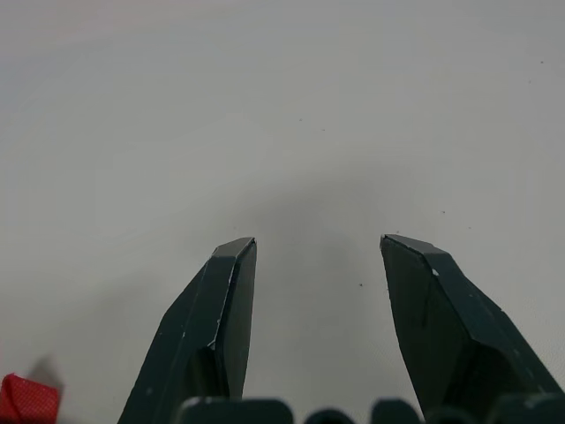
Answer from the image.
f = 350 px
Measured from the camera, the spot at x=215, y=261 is 7.6 centimetres away.
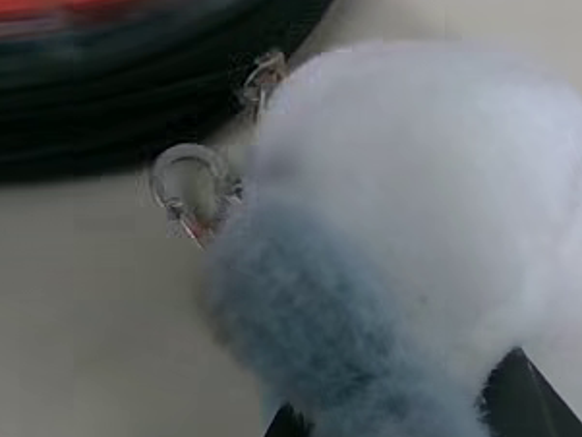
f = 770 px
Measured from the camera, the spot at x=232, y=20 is 15.1 centimetres away.
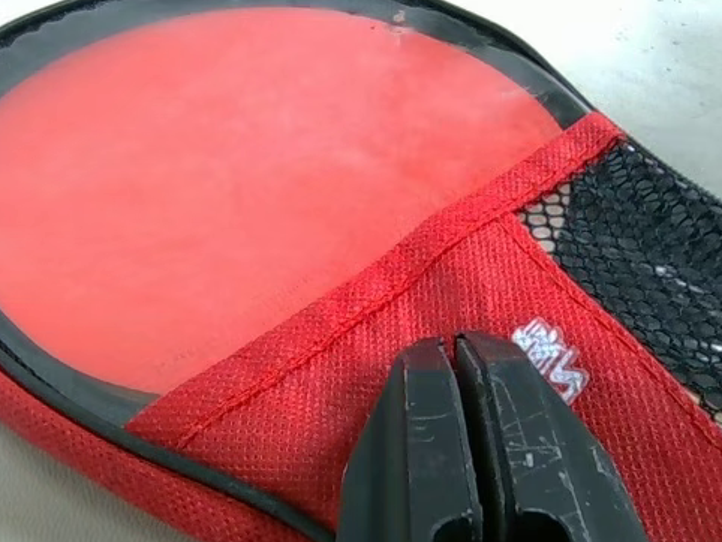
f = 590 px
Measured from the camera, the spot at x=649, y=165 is 13.6 centimetres away.
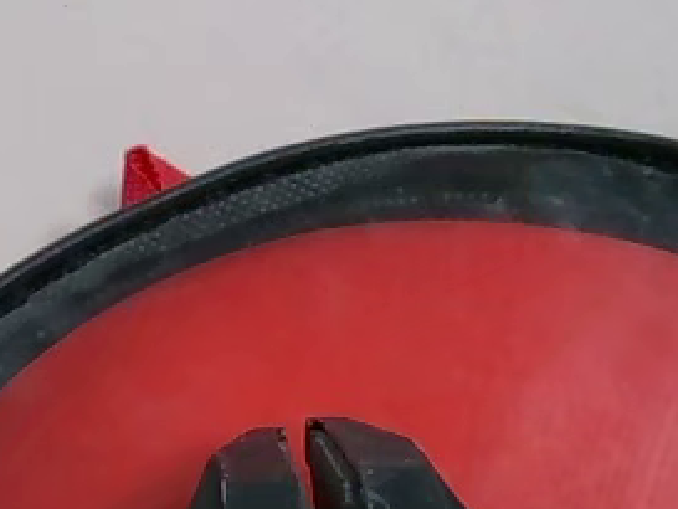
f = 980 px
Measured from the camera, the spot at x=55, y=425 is 10.9 centimetres away.
